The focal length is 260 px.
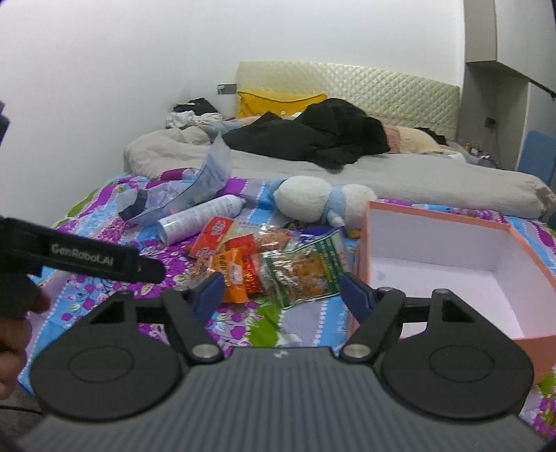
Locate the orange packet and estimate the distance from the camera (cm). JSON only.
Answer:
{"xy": [231, 275], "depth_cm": 37.9}

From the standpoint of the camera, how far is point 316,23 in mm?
1637

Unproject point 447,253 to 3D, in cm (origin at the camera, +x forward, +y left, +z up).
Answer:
(44.7, -33.8, -8.1)

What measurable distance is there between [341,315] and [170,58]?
6.787ft

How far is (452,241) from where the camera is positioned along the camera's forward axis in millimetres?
434

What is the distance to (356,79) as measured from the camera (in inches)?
67.95

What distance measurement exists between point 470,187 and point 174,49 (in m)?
2.12

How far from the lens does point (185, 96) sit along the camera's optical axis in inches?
76.31

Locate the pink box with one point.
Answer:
[361,257]

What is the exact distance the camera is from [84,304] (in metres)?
0.32

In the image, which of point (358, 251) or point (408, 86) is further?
point (408, 86)

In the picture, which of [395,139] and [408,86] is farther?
[408,86]

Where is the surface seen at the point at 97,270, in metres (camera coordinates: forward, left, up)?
(0.107, 0.096, -0.029)

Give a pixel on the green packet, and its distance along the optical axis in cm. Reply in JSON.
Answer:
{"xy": [302, 271], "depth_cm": 41.1}

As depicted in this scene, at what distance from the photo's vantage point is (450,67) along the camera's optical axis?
155.2cm

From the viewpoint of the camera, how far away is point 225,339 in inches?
12.27

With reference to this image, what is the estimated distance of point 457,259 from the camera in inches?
17.50

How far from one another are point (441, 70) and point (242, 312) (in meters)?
2.27

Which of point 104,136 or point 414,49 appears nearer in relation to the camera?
point 104,136

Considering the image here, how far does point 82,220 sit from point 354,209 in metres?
0.69
